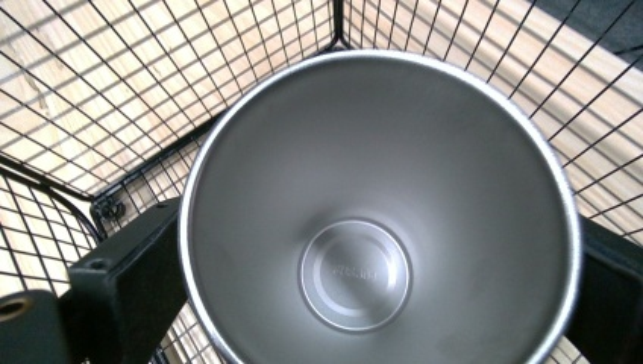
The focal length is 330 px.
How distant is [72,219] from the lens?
205mm

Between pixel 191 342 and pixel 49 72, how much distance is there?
0.239 meters

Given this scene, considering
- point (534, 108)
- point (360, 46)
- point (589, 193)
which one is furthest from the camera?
point (360, 46)

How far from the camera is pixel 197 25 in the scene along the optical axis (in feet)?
0.873

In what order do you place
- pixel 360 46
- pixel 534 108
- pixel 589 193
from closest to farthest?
pixel 589 193
pixel 534 108
pixel 360 46

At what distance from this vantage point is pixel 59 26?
27.7cm

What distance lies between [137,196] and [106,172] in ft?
0.103

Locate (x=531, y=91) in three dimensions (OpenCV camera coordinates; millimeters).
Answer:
(140, -60, 218)

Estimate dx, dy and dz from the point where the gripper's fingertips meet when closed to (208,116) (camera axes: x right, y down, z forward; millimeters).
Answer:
(-88, -53, 119)

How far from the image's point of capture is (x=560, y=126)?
207 mm

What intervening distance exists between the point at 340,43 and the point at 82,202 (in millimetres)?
205

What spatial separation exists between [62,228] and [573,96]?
1.105 ft

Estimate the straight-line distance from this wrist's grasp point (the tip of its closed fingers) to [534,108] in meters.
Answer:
0.174

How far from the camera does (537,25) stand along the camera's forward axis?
0.788ft

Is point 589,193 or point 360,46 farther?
point 360,46

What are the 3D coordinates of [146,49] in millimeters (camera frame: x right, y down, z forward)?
(-138, -105, 259)

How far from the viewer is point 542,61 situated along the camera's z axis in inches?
8.96

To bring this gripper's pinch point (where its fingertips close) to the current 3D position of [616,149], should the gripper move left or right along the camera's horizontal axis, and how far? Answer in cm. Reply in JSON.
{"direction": "right", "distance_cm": 17.1}

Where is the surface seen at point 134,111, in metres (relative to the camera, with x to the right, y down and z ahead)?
(-0.135, -0.051, 0.236)

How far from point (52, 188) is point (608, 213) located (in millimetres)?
312

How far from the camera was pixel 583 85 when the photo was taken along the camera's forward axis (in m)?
0.217

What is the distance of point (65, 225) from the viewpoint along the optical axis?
0.173 metres

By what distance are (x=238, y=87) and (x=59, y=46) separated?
162mm

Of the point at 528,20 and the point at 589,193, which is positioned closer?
the point at 589,193

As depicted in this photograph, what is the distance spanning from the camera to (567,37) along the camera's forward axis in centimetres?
23.4

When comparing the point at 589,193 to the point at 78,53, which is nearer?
the point at 589,193
